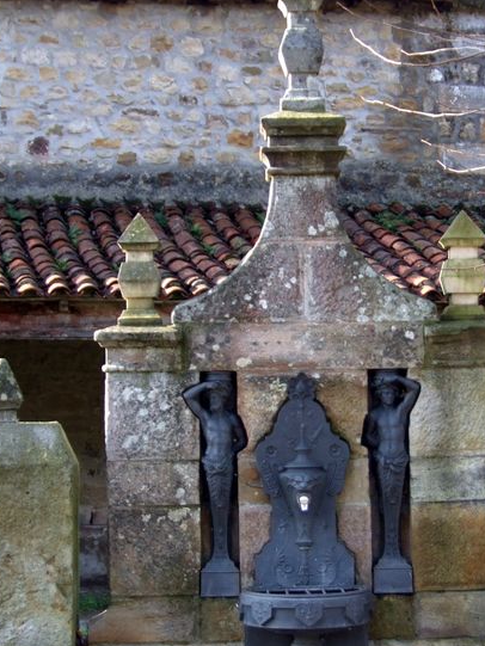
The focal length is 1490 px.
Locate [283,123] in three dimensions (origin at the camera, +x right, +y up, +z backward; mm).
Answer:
(202, 977, -7331)

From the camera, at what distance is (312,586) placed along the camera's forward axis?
7146 millimetres

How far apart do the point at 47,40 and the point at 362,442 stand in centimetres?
1016

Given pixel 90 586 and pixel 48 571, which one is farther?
pixel 90 586

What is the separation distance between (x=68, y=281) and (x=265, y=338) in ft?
21.3

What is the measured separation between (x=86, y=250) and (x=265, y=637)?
7.66 metres

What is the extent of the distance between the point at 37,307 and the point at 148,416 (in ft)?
22.2

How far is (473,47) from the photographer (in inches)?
649

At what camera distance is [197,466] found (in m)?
7.32

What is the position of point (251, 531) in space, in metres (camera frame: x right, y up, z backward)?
(0.04, -1.03, -7.30)

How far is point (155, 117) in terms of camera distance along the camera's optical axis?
1654 cm

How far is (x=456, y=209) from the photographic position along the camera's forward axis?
16047 mm

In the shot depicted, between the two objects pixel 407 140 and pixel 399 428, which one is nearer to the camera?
pixel 399 428

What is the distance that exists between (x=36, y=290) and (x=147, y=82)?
410cm

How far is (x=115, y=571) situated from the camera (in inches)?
285

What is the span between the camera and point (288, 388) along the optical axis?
7327 mm

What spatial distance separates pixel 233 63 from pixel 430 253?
143 inches

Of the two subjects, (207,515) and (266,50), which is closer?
(207,515)

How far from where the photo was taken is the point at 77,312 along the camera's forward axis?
45.7ft

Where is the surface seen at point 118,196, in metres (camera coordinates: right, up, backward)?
(-1.34, 1.37, -16.23)

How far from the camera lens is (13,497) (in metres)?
6.99
